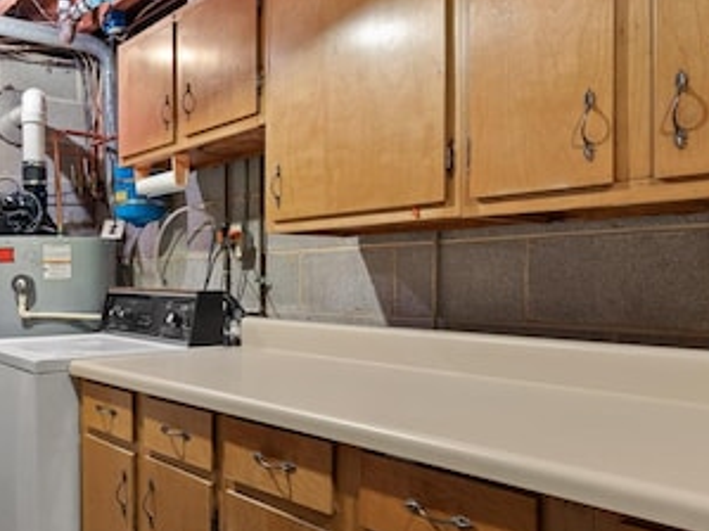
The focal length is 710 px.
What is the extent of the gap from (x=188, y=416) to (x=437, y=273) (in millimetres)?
805

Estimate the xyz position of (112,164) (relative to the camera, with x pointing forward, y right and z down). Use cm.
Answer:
(336, -120, -50)

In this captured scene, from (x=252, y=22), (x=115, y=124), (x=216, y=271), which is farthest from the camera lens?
(x=115, y=124)

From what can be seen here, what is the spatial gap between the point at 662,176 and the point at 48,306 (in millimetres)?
2337

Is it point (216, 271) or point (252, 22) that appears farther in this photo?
point (216, 271)

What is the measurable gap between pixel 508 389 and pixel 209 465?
2.16ft

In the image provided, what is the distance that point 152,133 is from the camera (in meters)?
2.51

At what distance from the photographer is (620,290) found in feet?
5.49

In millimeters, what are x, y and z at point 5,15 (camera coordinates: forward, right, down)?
(3122, -1642, -1182)

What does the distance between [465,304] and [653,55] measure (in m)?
0.81

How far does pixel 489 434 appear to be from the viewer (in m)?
1.14

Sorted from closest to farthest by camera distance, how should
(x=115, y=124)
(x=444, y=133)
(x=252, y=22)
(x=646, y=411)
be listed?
1. (x=646, y=411)
2. (x=444, y=133)
3. (x=252, y=22)
4. (x=115, y=124)

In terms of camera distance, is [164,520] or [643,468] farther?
[164,520]

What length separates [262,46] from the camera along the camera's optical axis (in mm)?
2090

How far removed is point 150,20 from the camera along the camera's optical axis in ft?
10.2

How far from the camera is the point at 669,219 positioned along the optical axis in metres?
1.60

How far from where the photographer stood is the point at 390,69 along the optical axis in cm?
171

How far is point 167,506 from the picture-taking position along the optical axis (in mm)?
1632

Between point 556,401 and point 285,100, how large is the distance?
1063mm

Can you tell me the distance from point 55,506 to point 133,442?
16.1 inches

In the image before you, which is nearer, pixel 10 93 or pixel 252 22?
pixel 252 22

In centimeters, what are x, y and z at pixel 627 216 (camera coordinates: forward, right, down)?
(166, 56, -10)

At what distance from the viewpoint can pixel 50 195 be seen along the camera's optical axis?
3268 millimetres
